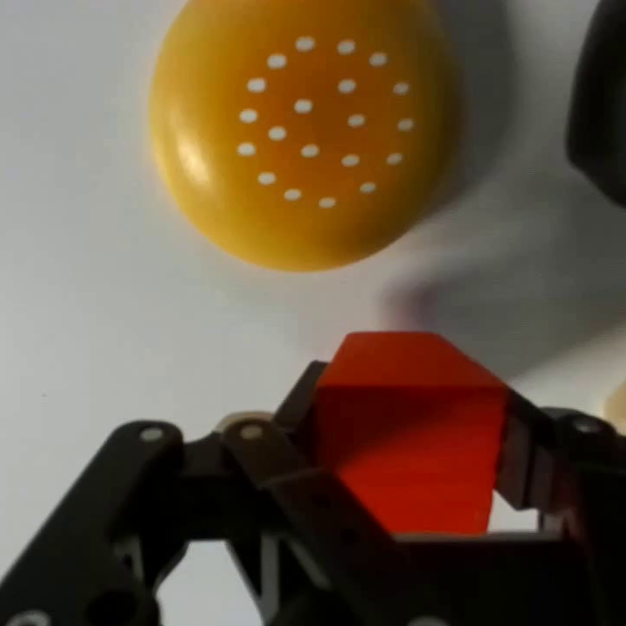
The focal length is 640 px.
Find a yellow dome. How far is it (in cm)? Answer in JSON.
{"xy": [304, 129], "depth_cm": 13.1}
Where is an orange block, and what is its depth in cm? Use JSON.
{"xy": [409, 478], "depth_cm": 14.8}
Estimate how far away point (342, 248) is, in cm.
14.7
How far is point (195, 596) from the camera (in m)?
0.233
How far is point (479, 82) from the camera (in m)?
0.149
